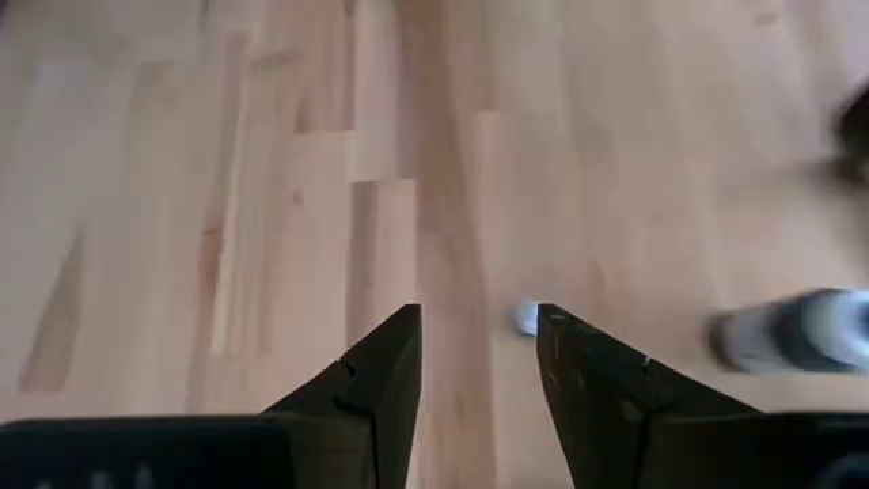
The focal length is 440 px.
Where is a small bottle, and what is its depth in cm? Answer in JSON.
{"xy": [801, 333], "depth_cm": 17.6}
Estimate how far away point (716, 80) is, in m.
0.298
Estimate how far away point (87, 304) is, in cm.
29.2
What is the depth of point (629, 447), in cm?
6.3
